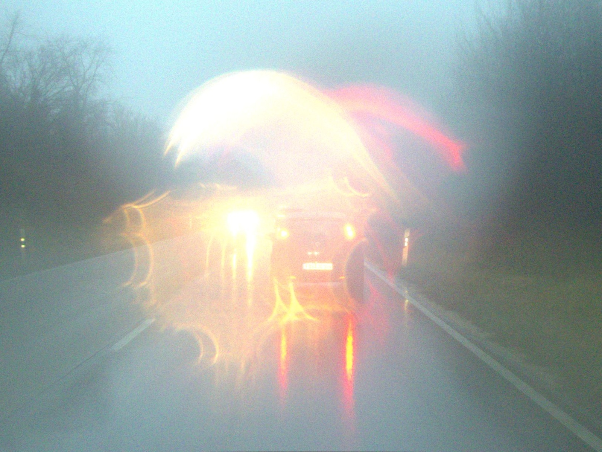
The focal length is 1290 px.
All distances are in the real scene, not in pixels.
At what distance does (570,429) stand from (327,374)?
12674mm

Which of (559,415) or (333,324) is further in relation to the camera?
(333,324)

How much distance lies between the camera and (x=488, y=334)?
15781 mm

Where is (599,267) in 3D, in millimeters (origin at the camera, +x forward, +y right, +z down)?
(31066, 7202, 992)

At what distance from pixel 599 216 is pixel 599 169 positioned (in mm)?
1301

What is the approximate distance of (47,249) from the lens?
3175cm

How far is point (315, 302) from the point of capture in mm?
21874

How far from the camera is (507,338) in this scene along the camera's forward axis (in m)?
15.7

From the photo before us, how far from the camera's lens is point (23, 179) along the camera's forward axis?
44.5 m

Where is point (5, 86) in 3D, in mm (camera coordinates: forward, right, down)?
(45882, -10493, -4926)

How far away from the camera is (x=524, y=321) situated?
55.0 feet

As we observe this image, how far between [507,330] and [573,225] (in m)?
16.0

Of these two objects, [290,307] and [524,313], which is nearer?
[524,313]

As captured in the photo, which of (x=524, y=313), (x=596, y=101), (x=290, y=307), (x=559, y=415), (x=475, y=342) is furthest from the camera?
(x=596, y=101)

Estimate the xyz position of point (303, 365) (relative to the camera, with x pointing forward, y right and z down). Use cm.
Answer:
(2184, 3, 234)

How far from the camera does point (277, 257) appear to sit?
2198 centimetres

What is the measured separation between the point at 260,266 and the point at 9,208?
24262 mm

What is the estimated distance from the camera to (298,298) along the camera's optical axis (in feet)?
71.8

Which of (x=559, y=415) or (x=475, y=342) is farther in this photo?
(x=475, y=342)

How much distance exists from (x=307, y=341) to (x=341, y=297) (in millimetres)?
936

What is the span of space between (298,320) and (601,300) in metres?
5.18

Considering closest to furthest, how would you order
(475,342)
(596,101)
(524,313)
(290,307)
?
(475,342) → (524,313) → (290,307) → (596,101)

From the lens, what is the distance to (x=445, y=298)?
2077cm
